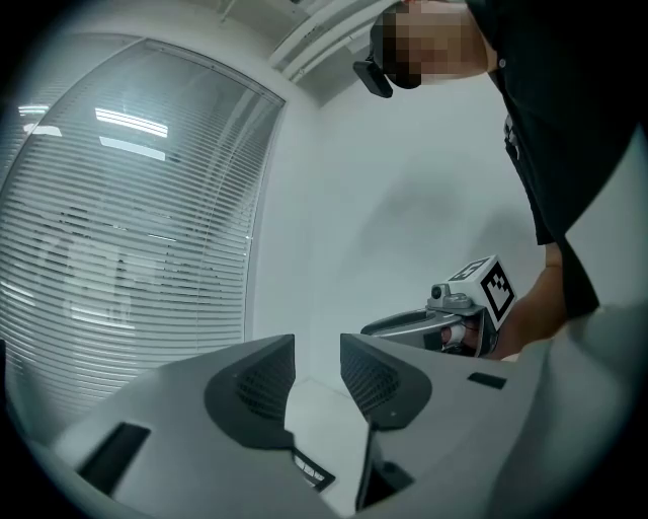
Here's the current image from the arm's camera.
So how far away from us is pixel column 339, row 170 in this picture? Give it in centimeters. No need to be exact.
71 centimeters
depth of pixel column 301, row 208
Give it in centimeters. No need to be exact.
73 centimeters
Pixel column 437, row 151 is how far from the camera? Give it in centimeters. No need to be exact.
40 centimeters
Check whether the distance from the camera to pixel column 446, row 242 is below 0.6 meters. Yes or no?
yes
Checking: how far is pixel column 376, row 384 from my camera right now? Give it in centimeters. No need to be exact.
7 centimeters
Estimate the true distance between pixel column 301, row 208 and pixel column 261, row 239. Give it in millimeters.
277 millimeters
